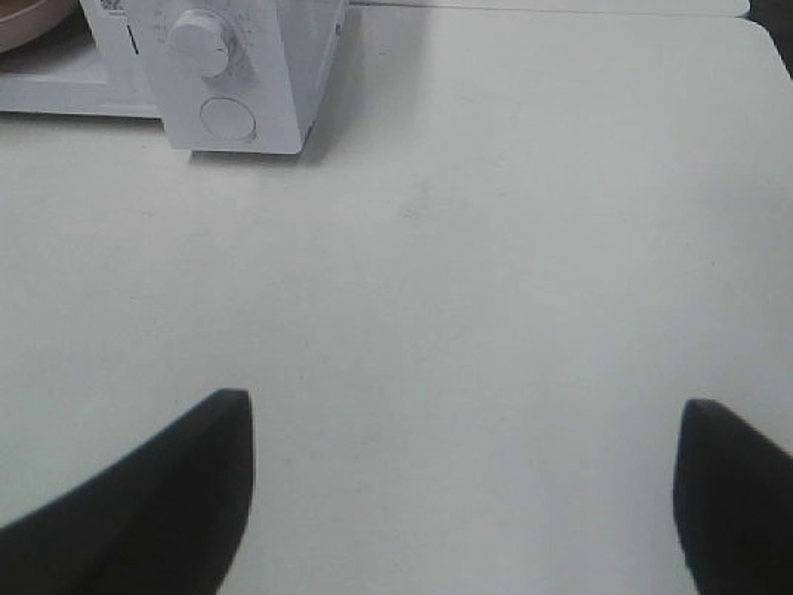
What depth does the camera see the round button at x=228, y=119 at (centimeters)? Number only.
50

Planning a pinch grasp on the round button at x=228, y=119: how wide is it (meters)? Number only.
0.04

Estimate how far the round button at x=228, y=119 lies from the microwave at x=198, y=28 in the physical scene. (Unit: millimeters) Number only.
76

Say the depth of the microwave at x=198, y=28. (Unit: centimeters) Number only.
44

